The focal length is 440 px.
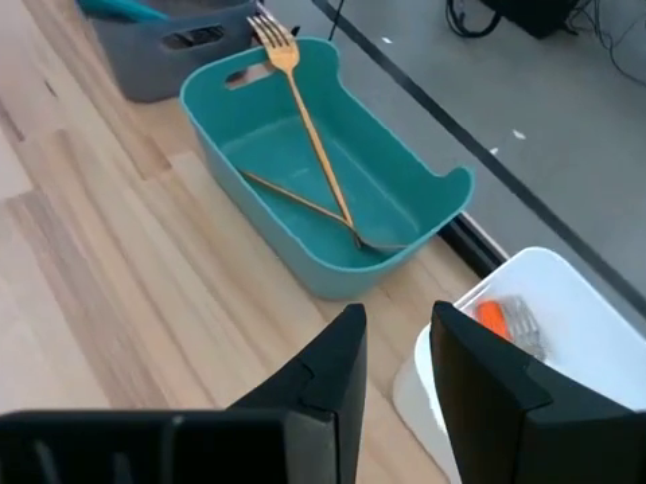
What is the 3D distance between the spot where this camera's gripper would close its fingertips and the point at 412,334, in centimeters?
23.2

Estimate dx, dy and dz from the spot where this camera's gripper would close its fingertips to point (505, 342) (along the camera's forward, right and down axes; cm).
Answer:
(-2.8, 1.4, 0.0)

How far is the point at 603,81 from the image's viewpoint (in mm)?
1971

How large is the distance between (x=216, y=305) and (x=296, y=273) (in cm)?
6.2

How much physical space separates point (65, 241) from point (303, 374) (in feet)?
1.061

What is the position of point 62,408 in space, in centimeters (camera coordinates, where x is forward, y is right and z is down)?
(28.6, -16.2, 10.4)

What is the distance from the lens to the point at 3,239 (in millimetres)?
328

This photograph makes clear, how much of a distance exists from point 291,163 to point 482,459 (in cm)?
34.5

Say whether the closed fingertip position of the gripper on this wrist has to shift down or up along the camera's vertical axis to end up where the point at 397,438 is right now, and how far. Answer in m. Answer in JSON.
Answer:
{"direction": "down", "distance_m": 0.113}

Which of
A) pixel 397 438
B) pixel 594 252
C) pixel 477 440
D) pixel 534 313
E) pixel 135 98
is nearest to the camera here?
pixel 477 440

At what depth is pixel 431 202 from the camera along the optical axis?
0.353 meters

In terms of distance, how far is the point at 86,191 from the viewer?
0.358 metres

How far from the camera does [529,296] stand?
0.314 meters

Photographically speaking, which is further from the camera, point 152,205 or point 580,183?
point 580,183

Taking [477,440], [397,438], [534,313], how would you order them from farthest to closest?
1. [534,313]
2. [397,438]
3. [477,440]

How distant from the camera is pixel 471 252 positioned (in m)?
0.358

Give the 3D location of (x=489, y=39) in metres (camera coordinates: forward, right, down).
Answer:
(2.004, 0.793, -0.963)

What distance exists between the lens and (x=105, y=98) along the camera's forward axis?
41.0 cm

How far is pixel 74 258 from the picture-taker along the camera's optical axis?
0.328 metres

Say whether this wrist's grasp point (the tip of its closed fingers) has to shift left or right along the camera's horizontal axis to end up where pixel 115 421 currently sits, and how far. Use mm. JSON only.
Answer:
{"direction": "left", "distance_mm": 37}

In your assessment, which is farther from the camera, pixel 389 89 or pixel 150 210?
pixel 389 89

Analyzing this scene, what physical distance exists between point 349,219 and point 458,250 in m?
0.098

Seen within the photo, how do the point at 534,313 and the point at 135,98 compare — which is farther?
the point at 135,98

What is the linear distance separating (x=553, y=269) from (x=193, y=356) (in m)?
0.253

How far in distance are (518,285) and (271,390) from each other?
0.967ft

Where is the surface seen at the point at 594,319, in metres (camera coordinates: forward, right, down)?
(0.277, 0.183, 0.052)

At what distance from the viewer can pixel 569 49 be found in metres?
2.062
